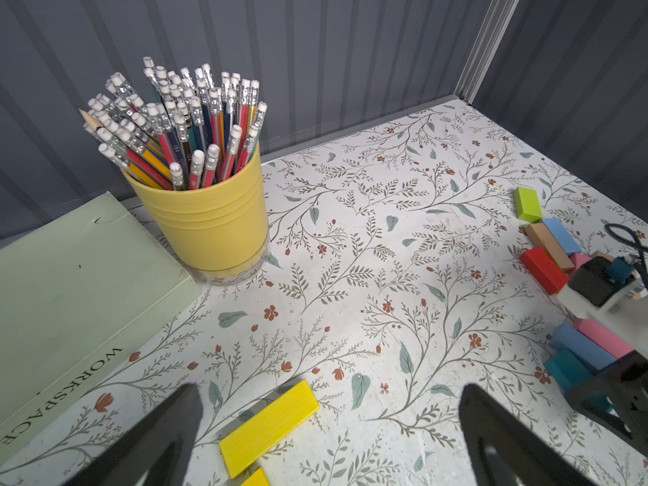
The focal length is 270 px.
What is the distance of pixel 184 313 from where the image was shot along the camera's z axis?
12.50 inches

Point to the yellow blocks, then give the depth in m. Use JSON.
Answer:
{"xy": [268, 425], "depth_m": 0.250}

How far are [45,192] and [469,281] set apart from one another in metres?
0.585

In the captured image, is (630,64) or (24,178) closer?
(24,178)

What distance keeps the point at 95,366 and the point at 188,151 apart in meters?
0.215

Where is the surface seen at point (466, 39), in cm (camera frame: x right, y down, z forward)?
(31.4, -42.2, 59.2)

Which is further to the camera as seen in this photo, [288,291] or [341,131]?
[341,131]

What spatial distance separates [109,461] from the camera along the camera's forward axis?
0.207 ft

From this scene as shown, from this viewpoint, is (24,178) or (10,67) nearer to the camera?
(10,67)

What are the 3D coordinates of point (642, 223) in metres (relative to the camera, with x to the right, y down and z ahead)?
(0.534, -0.031, 0.446)

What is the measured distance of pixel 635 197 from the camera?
50.3 centimetres

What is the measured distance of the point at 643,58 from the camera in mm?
436

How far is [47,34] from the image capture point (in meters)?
0.281

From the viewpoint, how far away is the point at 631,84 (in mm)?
457

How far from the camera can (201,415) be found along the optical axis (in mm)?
99

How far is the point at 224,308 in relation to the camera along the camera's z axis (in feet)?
1.062

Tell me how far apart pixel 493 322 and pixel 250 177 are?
0.325 m

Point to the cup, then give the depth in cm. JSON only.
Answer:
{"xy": [208, 227], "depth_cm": 24.6}

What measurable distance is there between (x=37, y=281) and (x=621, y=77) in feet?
2.914
